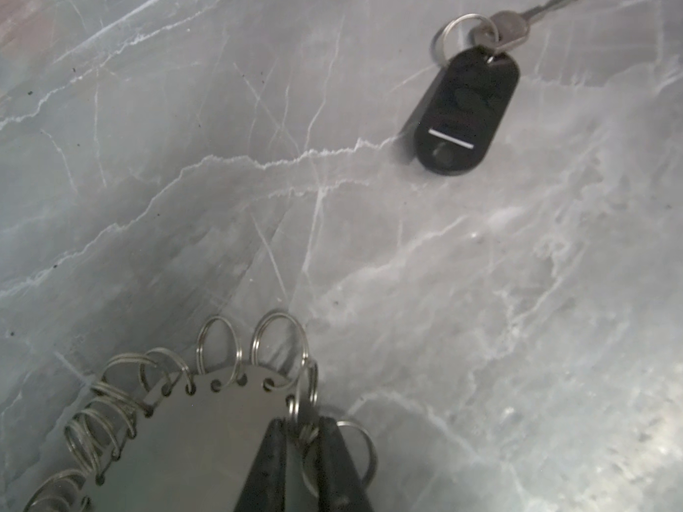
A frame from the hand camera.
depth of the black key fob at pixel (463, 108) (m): 0.110
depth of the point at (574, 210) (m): 0.106
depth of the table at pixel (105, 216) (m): 0.134
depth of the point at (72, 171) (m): 0.142
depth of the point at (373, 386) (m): 0.107
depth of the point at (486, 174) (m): 0.112
